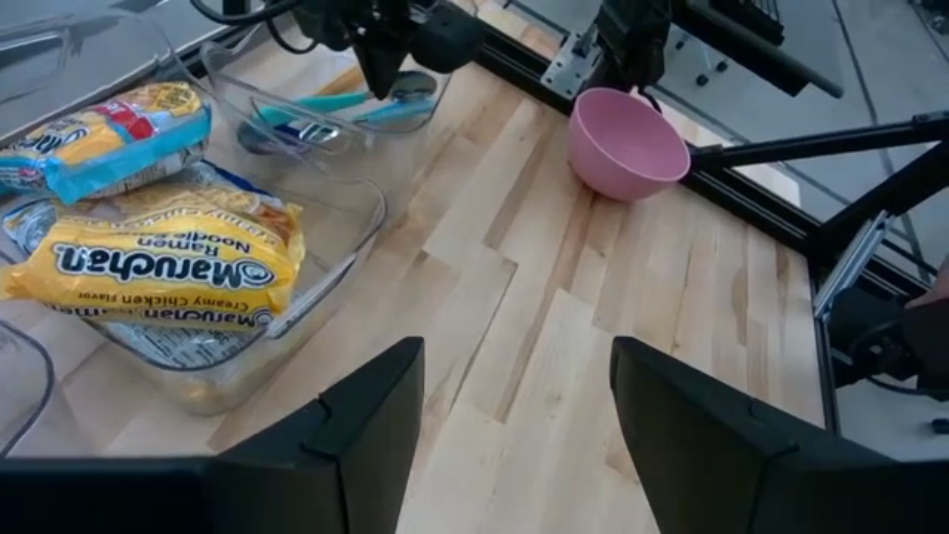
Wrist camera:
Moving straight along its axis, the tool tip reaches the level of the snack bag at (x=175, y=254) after 14 cm.
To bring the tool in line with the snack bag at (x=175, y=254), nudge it left.
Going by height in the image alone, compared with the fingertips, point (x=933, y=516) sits lower.
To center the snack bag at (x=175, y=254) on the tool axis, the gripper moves 17 cm to the left and 2 cm down.
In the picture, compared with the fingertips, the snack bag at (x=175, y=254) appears higher.
